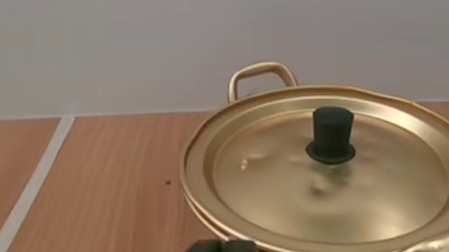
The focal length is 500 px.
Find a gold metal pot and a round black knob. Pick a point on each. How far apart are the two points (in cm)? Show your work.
Gold metal pot: pixel (355, 189), depth ≈ 25.8 cm
Round black knob: pixel (329, 148), depth ≈ 27.4 cm
Offset across the image ≈ 2.4 cm
Depth offset = 27.4 - 25.8 = 1.6 cm
Total distance = √(offset across the image² + depth offset²) = √(2.4² + 1.6²) = 2.9 cm
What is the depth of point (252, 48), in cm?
46.1
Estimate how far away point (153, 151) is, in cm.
42.8
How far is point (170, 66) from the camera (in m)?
0.464
